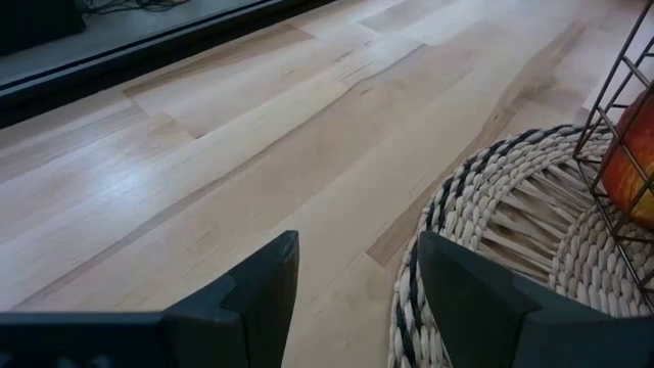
What's the depth to the point at x=223, y=28 (metres)? Digits only.
=> 0.298
What's the depth to the point at x=484, y=170 (metres)? Digits only.
=> 0.200
What's the depth to the point at x=514, y=196 (metres)? Digits only.
=> 0.187
What's the depth to the point at x=260, y=124 (metres)? Digits only.
=> 0.227
